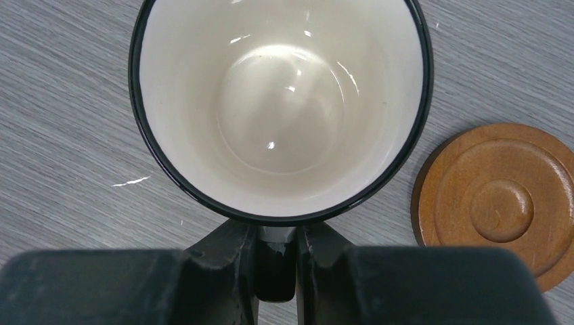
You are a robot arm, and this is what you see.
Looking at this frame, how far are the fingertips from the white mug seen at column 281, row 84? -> 2.3 inches.
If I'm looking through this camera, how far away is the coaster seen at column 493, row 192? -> 7.2 inches.
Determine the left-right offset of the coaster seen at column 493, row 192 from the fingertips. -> Right by 5.3 inches.
